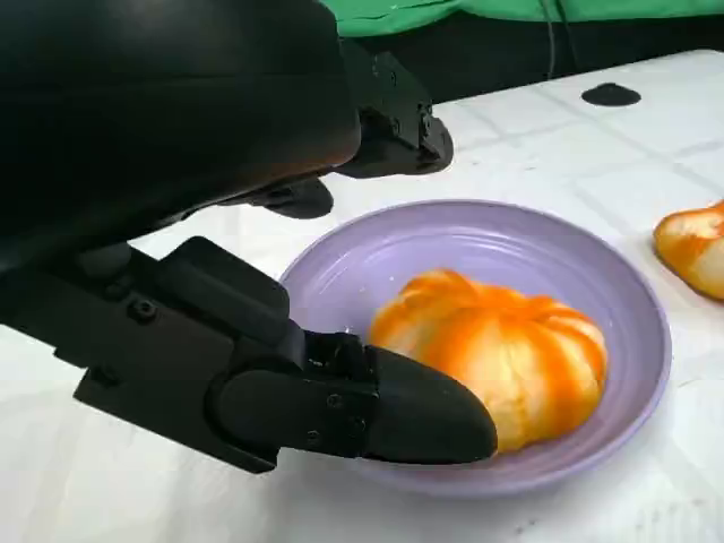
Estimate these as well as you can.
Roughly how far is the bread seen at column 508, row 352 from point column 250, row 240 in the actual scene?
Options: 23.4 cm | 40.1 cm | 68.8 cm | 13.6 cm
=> 23.4 cm
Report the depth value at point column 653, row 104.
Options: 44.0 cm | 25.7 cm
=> 44.0 cm
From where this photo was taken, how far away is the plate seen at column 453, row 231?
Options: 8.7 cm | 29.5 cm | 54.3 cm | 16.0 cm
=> 29.5 cm
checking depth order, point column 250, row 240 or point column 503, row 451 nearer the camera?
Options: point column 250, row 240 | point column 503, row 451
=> point column 503, row 451
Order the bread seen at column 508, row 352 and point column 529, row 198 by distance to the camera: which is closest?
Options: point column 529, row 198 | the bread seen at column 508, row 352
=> the bread seen at column 508, row 352
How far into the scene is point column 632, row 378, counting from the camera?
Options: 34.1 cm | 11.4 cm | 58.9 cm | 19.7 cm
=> 19.7 cm
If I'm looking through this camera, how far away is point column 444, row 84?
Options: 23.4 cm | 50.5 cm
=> 50.5 cm
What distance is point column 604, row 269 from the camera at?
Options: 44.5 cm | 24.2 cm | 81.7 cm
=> 24.2 cm
